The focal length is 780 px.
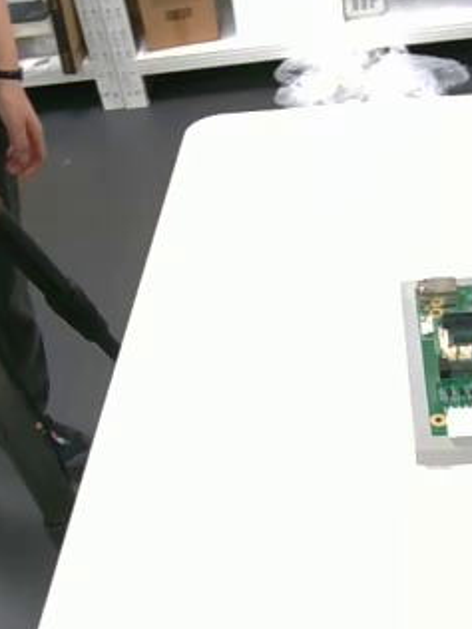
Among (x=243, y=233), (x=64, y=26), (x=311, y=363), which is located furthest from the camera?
(x=64, y=26)

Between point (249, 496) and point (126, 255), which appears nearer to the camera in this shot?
point (249, 496)

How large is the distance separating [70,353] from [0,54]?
99.8cm

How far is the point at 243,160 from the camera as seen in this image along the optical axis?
108.6 centimetres

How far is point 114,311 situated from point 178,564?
1.47 m

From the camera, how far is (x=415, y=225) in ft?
2.95

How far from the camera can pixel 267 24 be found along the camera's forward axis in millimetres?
2808

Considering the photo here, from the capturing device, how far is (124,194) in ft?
8.16

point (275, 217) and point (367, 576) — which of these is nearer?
point (367, 576)

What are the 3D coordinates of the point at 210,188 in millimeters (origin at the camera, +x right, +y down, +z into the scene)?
(-32, -162, 1037)

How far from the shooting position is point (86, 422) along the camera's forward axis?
5.843ft

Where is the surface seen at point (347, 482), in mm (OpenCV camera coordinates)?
(91, 138, 627)

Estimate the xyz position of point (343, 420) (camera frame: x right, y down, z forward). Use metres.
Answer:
(0.095, 0.095, 0.681)

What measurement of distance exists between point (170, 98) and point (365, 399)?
8.225ft

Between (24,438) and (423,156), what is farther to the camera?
(423,156)

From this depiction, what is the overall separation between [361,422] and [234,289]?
0.796 feet

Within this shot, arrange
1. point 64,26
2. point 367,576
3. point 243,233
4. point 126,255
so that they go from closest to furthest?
1. point 367,576
2. point 243,233
3. point 126,255
4. point 64,26

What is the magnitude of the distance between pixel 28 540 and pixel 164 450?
1.07 metres

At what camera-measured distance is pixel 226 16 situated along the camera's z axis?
2930mm

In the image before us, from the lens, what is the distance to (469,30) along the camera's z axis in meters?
2.74

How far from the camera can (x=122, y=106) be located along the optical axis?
2.92m

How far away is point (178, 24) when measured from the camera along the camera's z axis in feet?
9.07

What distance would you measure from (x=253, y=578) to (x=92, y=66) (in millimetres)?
2526
